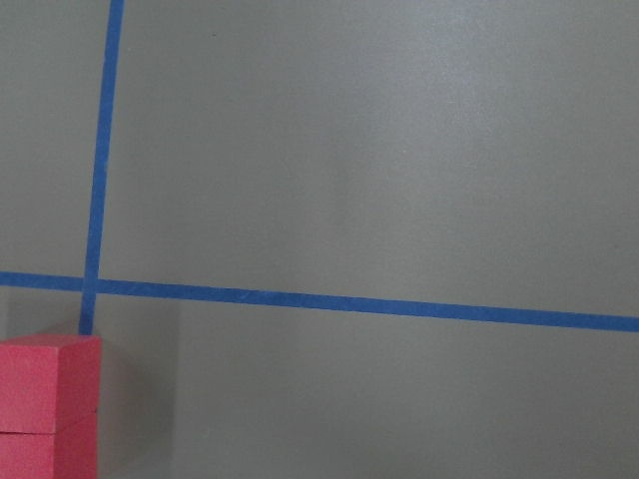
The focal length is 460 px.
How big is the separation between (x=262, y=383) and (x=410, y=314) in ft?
0.370

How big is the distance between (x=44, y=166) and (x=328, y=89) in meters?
0.213

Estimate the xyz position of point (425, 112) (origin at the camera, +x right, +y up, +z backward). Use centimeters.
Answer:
(7.5, 8.9, -32.6)

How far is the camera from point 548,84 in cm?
32.5

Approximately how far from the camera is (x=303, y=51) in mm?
332

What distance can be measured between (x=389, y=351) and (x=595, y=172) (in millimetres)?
190

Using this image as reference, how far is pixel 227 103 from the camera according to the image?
1.086 feet

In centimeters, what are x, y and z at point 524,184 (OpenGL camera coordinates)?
(14.3, 3.7, -32.0)

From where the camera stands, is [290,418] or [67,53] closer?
[290,418]

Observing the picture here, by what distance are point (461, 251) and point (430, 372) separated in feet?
0.280

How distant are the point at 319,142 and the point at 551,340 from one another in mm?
210

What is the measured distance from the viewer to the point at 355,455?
31.1 cm

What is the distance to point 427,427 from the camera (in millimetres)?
311

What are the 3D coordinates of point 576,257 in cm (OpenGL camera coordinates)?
(17.6, -1.4, -31.6)

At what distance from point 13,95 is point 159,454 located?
27.9cm

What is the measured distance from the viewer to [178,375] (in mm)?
319

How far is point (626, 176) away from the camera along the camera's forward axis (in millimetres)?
319

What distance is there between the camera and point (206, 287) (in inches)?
12.69

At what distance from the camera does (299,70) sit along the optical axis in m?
0.331

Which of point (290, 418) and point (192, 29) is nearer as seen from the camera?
point (290, 418)
